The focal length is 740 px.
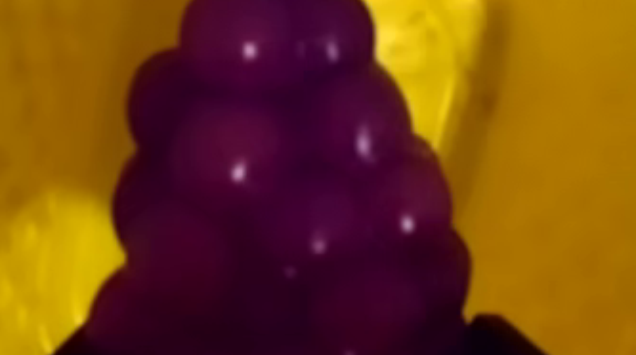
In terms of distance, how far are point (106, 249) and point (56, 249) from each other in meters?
0.020

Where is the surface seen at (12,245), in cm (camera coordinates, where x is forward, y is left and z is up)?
(21.4, 9.4, -2.1)

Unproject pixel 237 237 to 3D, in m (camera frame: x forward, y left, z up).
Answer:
(0.111, 0.012, -0.009)

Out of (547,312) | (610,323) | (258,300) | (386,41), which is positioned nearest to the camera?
(258,300)

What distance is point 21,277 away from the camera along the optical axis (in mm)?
223

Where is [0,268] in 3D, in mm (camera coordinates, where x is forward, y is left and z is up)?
(210, 96, -28)

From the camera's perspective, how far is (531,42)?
0.231 m

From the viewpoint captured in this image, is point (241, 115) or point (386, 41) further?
point (386, 41)

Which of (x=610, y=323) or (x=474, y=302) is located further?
(x=474, y=302)

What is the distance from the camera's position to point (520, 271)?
22.7 centimetres

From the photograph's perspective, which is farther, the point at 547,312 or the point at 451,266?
the point at 547,312

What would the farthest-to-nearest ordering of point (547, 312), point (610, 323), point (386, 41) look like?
point (386, 41)
point (547, 312)
point (610, 323)

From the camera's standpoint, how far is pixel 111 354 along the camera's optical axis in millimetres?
115

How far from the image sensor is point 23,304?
8.91 inches

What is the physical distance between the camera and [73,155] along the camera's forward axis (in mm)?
237

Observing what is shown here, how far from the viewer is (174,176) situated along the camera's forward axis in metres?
0.113

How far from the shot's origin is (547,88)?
8.86 inches

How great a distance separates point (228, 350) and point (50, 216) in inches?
5.73

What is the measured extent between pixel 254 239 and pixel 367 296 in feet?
0.064

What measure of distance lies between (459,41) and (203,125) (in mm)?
151

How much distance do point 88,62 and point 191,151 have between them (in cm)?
13.4

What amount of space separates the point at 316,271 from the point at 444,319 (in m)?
0.025

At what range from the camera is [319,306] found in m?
0.111
